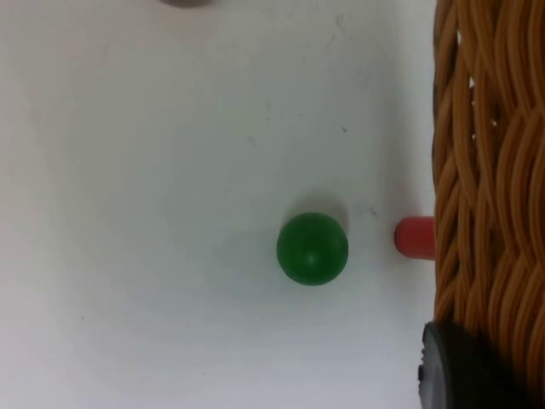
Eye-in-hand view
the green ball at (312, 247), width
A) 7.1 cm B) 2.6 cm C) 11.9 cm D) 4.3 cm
D
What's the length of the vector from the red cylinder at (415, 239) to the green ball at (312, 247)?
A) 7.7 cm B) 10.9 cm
A
